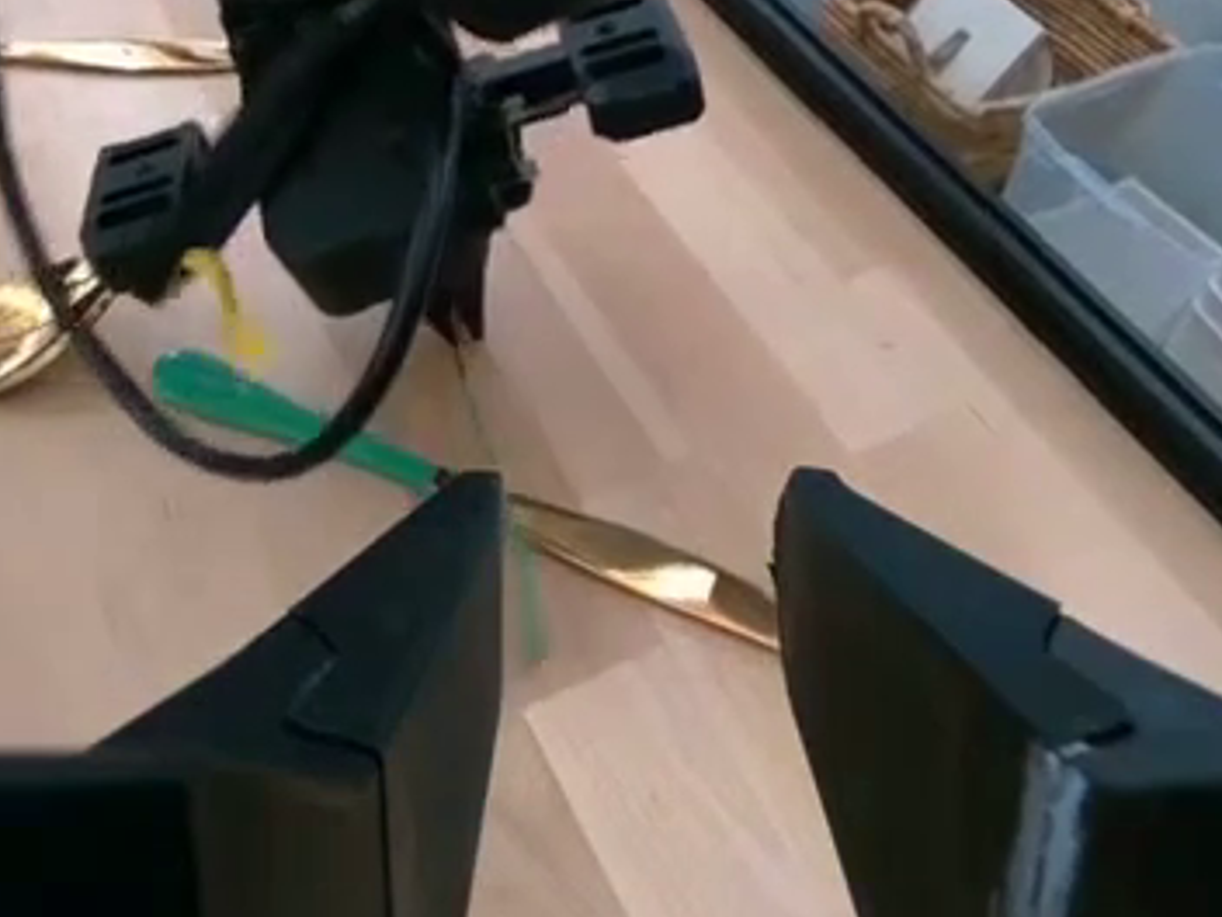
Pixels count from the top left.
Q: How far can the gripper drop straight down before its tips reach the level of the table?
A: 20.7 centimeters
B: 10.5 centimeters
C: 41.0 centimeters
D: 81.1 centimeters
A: A
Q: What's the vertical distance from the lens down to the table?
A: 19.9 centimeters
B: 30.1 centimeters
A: B
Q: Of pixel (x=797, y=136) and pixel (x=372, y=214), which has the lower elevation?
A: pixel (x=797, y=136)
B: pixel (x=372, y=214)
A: A
